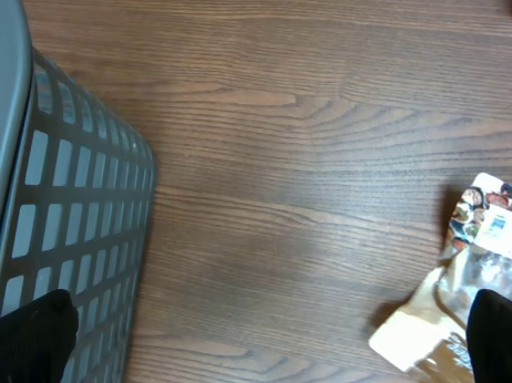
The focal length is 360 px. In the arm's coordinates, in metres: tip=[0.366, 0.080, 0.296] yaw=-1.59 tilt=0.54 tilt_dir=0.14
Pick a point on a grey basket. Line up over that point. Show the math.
Grey basket: pixel (27, 166)
Where the gripper would land: (278, 236)
Error right in the picture ≈ -0.109 m
Error up in the picture ≈ 0.046 m
Picture right, in the arm's axes = (cos(yaw), sin(yaw)) = (cos(-1.59), sin(-1.59)) = (-0.019, -1.000)
Picture up, in the arm's axes = (-sin(yaw), cos(yaw)) = (1.000, -0.019)
Move = error right * picture right + error up * picture up = -0.109 * (-0.019, -1.000) + 0.046 * (1.000, -0.019) = (0.048, 0.108) m
New position = tip + move = (0.366, 0.080) + (0.048, 0.108) = (0.414, 0.188) m
Distance to move = sqrt(0.048^2 + 0.108^2) = 0.118 m
Lined up to begin with (within 0.02 m)? 0.118 >= 0.02, so no
